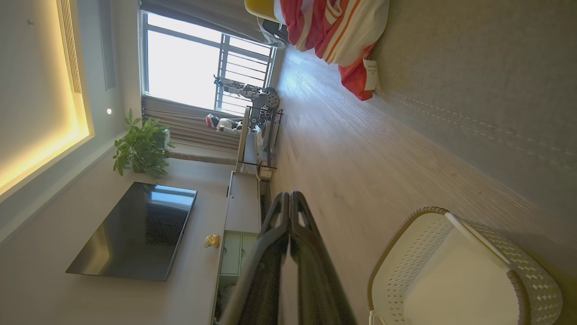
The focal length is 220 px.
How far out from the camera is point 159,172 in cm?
322.7

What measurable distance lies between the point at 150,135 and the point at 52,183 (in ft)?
4.159

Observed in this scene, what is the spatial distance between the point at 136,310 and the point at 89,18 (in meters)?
3.633

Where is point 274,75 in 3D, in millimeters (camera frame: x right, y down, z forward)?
(-220, -1473, 3796)

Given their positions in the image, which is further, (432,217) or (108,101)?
(108,101)

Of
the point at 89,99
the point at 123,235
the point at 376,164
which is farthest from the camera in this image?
the point at 89,99

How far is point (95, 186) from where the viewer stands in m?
2.836

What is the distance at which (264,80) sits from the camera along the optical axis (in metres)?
3.971

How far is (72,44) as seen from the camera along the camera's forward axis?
8.646 ft

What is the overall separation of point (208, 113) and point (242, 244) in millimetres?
2564

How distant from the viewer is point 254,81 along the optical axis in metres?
3.971

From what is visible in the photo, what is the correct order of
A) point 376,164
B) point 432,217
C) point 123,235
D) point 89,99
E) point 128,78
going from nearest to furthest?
point 432,217 < point 376,164 < point 123,235 < point 89,99 < point 128,78

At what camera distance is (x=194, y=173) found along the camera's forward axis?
10.870 feet

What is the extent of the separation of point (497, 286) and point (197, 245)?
2.444 m

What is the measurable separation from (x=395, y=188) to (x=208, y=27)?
386.5 centimetres

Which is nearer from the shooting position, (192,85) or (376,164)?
(376,164)

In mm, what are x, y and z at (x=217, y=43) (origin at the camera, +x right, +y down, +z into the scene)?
(-1185, -2011, 3745)

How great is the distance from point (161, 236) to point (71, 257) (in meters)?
0.790

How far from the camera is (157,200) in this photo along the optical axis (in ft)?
8.805

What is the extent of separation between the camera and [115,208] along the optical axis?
8.184 ft

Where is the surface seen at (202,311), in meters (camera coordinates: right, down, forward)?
(-0.681, 1.204, 1.779)

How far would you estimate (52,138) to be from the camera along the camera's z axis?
2.669 metres
